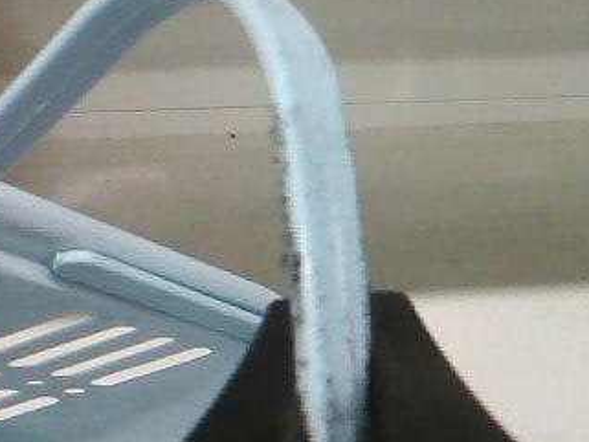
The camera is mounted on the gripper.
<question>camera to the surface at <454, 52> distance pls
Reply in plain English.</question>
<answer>The surface at <454, 52> sits about 628 mm away.</answer>
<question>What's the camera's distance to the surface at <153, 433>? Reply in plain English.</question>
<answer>That's 305 mm.</answer>
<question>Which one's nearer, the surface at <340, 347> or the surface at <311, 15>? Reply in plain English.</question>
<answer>I'd say the surface at <340, 347>.</answer>
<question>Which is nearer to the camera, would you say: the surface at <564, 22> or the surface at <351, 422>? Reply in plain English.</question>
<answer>It's the surface at <351, 422>.</answer>
